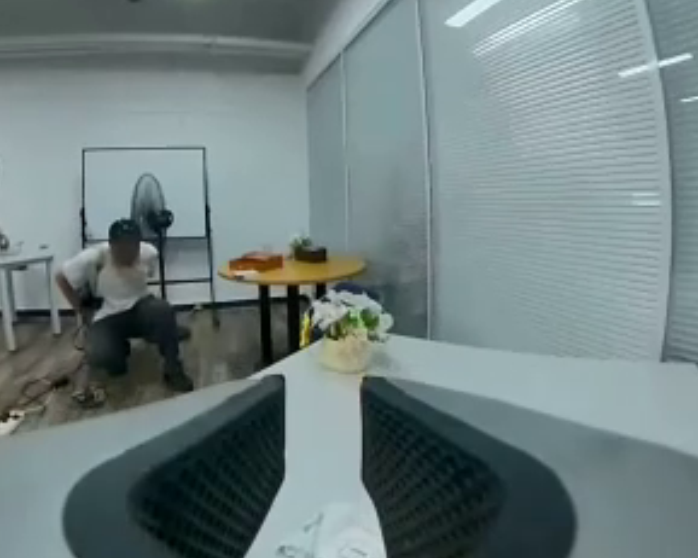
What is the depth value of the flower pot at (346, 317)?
0.96 meters.
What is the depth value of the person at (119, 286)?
2.19 meters.
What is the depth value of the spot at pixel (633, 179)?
0.87 meters.
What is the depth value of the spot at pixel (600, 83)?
0.89 meters.
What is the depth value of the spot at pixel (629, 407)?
0.66 meters.
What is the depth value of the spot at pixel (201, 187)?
3.76 meters.
